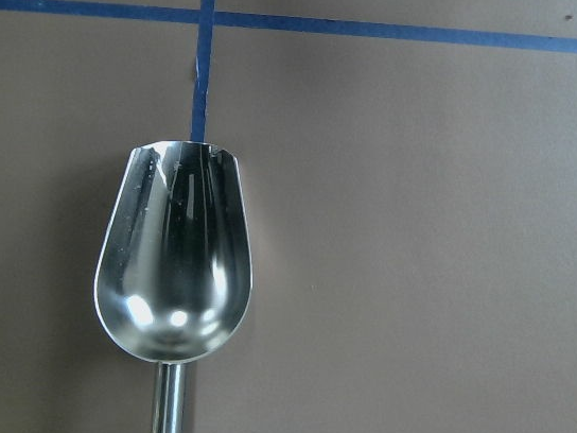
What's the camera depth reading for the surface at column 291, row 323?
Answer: About 35.3 cm.
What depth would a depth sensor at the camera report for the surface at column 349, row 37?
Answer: I'd estimate 35.7 cm.
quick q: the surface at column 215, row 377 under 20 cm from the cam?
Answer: No.
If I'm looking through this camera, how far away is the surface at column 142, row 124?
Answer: Its depth is about 35.3 cm.
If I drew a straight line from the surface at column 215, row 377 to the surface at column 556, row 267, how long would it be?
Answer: That's roughly 26.0 cm.
